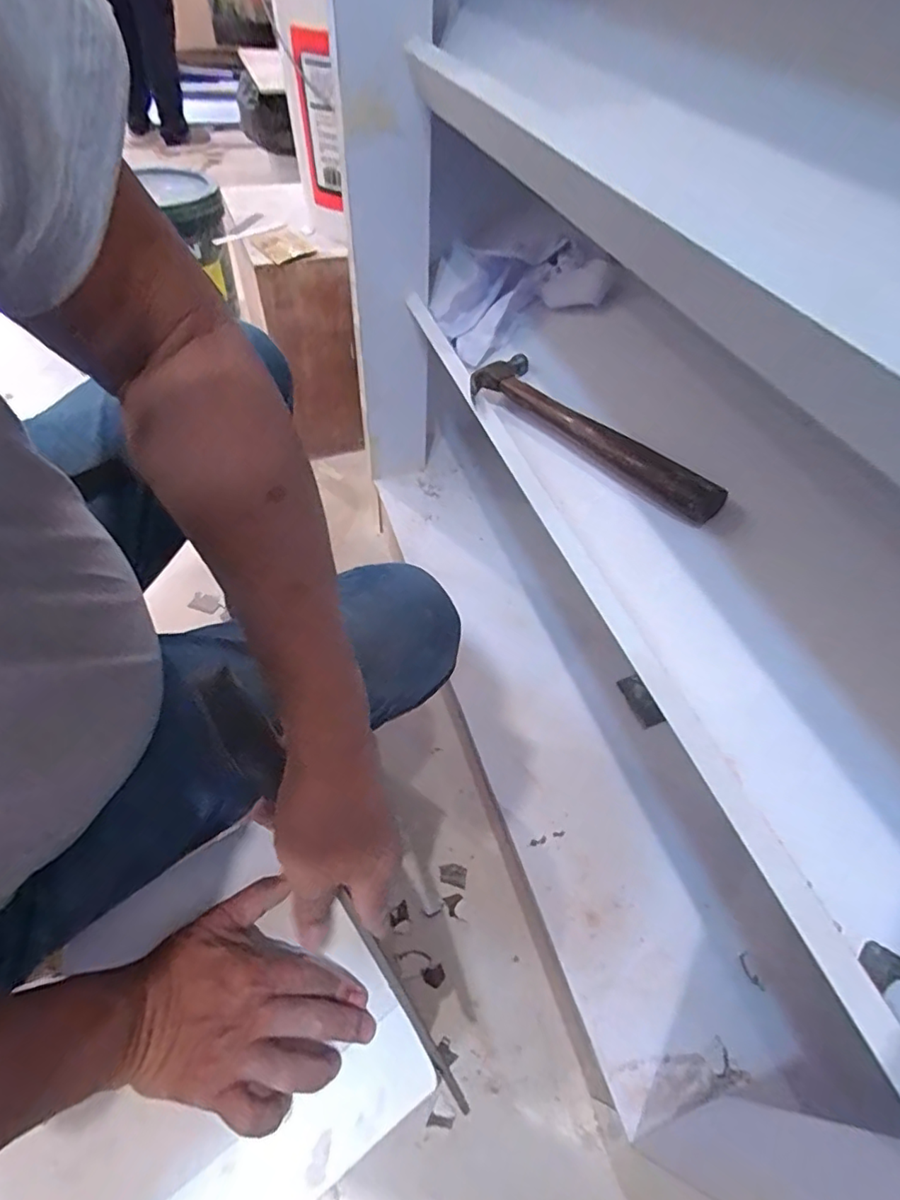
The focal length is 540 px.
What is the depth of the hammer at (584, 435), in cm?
55.8
